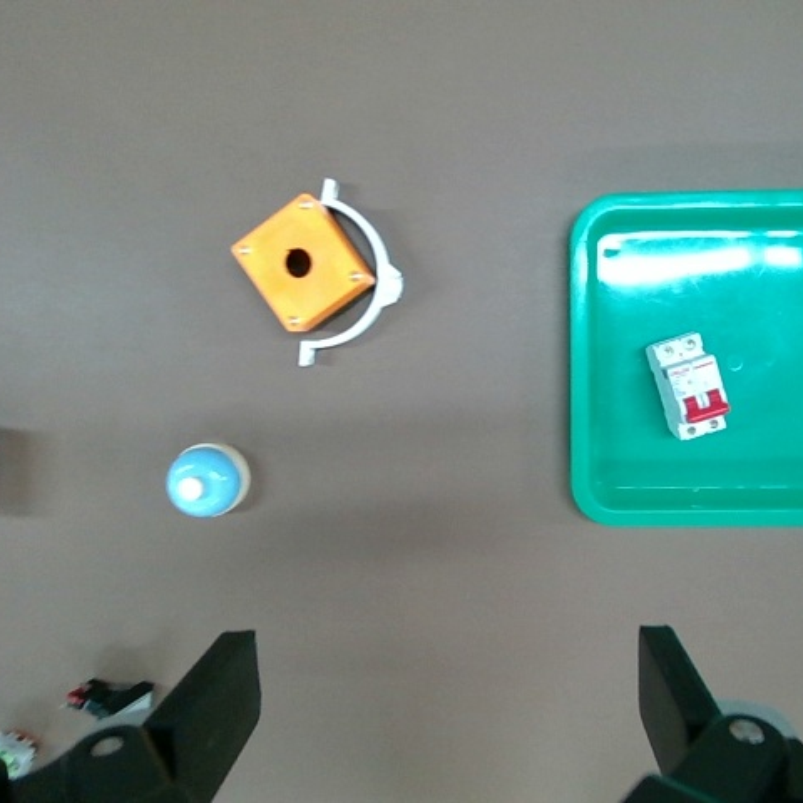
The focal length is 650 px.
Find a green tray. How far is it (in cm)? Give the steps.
Position in the image: (788, 201)
Edge pixels: (790, 191), (790, 526)
Apparent size = 526 − 191 = 335 px
Actual size ≈ 26.4 cm
Distance from the camera = focal length × actual size / apparent size = 650 × 26.4 / 335 = 51.2 cm
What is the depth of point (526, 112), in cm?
51.8
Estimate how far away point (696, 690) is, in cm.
11.8
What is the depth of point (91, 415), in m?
0.567
